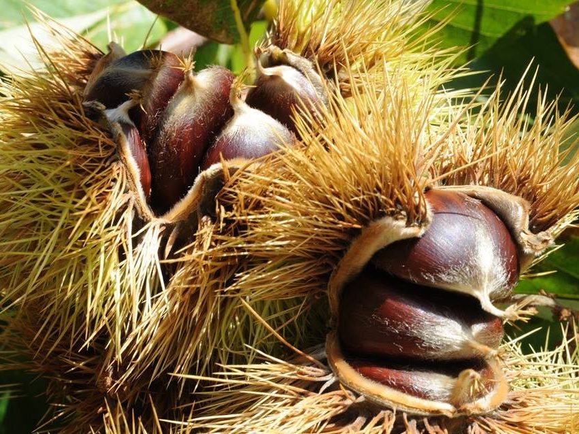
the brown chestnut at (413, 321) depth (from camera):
183 mm
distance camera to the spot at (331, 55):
213 mm
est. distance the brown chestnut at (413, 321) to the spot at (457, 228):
18 mm
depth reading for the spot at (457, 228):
185 mm
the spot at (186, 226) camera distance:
201 mm
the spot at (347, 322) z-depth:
190 mm
